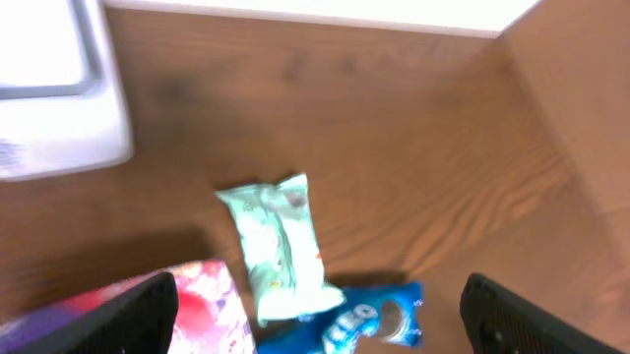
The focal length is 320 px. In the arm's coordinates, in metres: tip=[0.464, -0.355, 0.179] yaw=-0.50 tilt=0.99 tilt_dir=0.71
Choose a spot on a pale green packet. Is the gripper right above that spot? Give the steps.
Pale green packet: pixel (270, 210)
Going straight down, the gripper lands at: (220, 309)
Error right in the picture: about 0.033 m
Error up in the picture: about 0.073 m
Picture right, in the arm's axes = (cos(yaw), sin(yaw)) = (cos(-0.50), sin(-0.50)) = (0.878, -0.479)
Picture up, in the arm's axes = (-sin(yaw), cos(yaw)) = (0.479, 0.878)
Move = error right * picture right + error up * picture up = 0.033 * (0.878, -0.479) + 0.073 * (0.479, 0.878) = (0.064, 0.048) m
Goal = tip + move = (0.464, -0.355) + (0.064, 0.048) = (0.528, -0.307) m
Distance to move = sqrt(0.064^2 + 0.048^2) = 0.080 m
Lined up (within 0.02 m)? 0.080 >= 0.02, so no
